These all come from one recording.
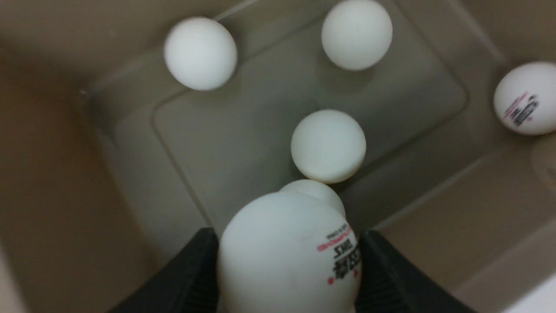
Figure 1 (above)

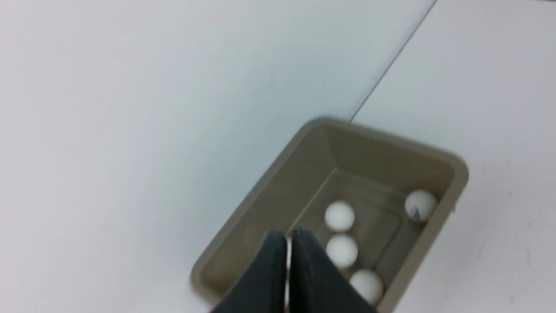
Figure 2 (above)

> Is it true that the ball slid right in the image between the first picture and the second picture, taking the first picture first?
Yes.
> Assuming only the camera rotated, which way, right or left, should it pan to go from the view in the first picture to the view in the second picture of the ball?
Left.
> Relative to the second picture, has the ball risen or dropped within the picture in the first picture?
Risen.
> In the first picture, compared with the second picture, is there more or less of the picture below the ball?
More.
